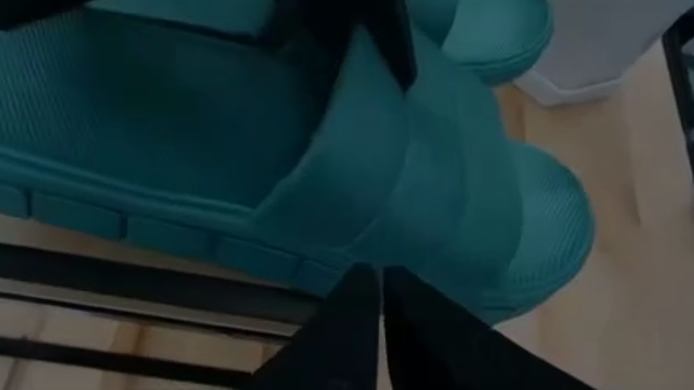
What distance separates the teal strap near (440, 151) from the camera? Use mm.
Estimated at 166 mm.
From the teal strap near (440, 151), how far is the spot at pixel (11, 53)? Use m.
0.135 m
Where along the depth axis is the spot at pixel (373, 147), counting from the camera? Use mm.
146 mm.
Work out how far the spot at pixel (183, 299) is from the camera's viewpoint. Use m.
About 0.163 m from the camera.
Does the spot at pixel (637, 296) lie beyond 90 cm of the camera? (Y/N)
N
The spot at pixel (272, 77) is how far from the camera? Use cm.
It's 17.3 cm away.
